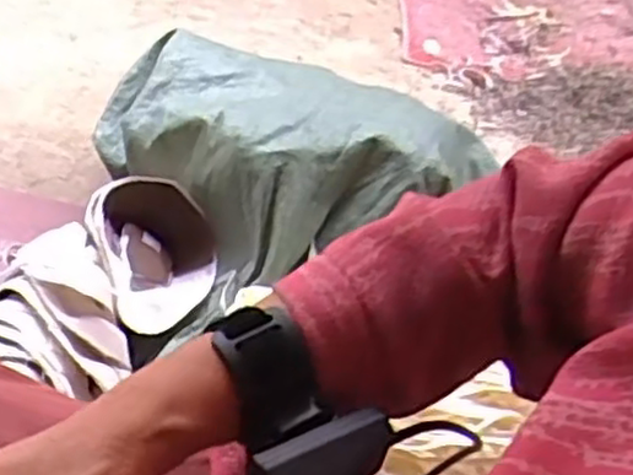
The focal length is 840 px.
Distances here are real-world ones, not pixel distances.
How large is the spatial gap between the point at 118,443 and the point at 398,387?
139 mm

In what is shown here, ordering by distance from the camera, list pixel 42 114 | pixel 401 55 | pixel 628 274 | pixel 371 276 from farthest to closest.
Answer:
pixel 401 55 → pixel 42 114 → pixel 371 276 → pixel 628 274

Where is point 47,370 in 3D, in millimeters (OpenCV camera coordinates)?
(-259, 129, 786)

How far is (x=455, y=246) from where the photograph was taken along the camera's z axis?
396 mm

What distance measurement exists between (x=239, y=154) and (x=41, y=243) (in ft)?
0.822

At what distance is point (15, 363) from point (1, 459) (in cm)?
50.6

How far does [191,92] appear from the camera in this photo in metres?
1.082

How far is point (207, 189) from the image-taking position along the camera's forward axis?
100.1 centimetres

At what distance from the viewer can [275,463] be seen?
1.129 ft

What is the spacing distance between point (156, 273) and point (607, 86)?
49.85 inches

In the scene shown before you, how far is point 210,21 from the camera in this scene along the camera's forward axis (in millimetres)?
1878

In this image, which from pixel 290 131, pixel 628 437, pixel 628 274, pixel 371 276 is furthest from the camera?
pixel 290 131

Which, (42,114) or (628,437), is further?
(42,114)

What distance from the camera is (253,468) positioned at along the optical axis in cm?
34.0

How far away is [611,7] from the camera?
2228 millimetres

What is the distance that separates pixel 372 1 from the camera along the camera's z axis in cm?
214.4

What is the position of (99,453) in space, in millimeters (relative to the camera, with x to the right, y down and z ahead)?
(-84, 85, 320)

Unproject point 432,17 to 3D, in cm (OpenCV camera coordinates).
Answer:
(26.3, -51.9, 209.7)

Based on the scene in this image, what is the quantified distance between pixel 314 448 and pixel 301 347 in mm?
43

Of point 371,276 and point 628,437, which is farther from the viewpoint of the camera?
point 371,276

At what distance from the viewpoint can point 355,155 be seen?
94.9 cm

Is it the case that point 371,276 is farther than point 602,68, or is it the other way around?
point 602,68

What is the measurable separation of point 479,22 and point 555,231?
1.871 meters
